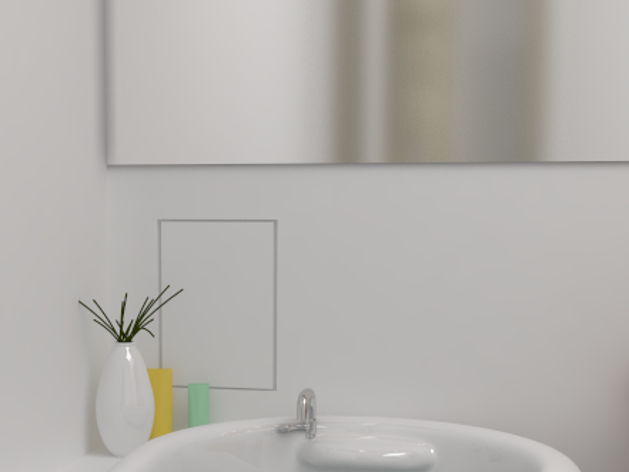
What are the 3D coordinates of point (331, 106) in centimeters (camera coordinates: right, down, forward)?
(3, -24, 243)

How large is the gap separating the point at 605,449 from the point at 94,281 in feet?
3.33

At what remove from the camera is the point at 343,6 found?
7.93 ft

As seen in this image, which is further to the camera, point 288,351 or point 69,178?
point 288,351

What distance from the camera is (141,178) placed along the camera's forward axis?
8.20 ft

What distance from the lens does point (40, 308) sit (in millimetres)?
2152

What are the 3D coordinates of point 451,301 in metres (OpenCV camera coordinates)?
(0.26, 0.12, 2.41)

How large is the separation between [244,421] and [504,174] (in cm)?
66

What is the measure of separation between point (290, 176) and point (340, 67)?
0.73 feet

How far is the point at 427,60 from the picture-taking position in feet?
7.85

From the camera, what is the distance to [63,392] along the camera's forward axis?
226cm

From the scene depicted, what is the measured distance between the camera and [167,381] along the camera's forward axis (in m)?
2.47

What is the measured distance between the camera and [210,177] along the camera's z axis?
2.48m

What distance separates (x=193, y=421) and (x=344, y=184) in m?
0.54

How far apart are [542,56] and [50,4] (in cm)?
88

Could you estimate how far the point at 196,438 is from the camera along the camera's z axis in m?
2.20

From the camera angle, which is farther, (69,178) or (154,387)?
(154,387)

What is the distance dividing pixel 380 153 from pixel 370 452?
0.57 metres

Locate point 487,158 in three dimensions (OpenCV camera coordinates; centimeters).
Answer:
(31, -14, 238)

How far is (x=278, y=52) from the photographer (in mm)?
2440
